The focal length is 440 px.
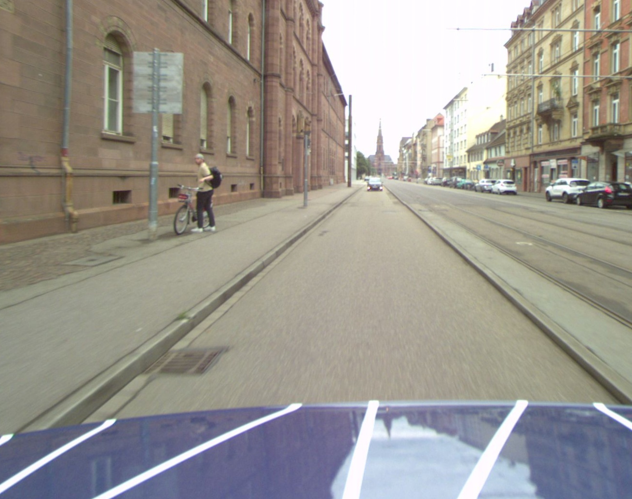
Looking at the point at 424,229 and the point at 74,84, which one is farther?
the point at 424,229

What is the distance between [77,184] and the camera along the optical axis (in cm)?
1069

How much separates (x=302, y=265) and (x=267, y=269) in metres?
0.72

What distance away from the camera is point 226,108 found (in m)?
20.0

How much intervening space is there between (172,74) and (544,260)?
26.8 ft

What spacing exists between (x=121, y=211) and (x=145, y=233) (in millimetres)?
1419

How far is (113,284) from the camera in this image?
6698mm

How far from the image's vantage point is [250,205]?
2088 cm

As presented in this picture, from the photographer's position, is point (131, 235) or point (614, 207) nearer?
point (131, 235)

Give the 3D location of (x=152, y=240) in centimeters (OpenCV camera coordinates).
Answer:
(-318, -24, 939)

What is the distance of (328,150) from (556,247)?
54.4 metres

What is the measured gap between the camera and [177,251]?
9183mm

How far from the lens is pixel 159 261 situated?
8288mm

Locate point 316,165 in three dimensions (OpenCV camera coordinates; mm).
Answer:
(227, -8266, 42643)

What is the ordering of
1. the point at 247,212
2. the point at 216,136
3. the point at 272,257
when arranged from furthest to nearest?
the point at 216,136 > the point at 247,212 > the point at 272,257

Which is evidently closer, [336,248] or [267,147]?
[336,248]

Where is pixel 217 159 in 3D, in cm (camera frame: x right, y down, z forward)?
(-413, -395, 1939)

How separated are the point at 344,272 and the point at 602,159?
2981cm

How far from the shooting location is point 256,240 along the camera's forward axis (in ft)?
35.6

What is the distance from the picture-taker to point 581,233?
1155 cm

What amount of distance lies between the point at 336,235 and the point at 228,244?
349cm

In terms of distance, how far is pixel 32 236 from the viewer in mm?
9478

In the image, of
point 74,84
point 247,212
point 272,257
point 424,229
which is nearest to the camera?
point 272,257
